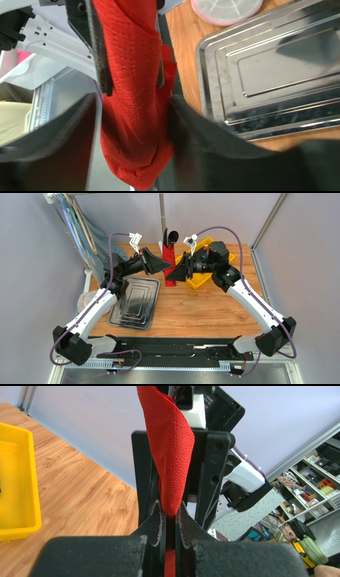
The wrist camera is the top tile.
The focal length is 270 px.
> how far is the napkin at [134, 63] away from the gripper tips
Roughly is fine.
0.07 meters away.
